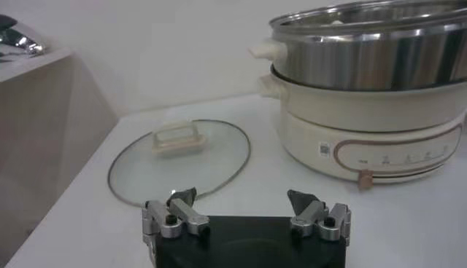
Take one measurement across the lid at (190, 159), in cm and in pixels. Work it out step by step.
True span ≈ 27.5 cm
Endpoints: (108, 175), (249, 149)
Apparent span = √((249 - 108)² + (175 - 149)²) = 143 px
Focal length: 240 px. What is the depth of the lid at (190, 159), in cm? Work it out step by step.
Distance = focal length · true span / apparent span = 240 · 27.5 / 143 = 46.2 cm
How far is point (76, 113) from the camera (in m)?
0.72
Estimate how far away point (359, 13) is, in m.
0.44
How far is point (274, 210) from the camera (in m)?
0.33
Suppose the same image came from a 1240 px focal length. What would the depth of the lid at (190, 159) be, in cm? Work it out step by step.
Distance = focal length · true span / apparent span = 1240 · 27.5 / 143 = 238.5 cm
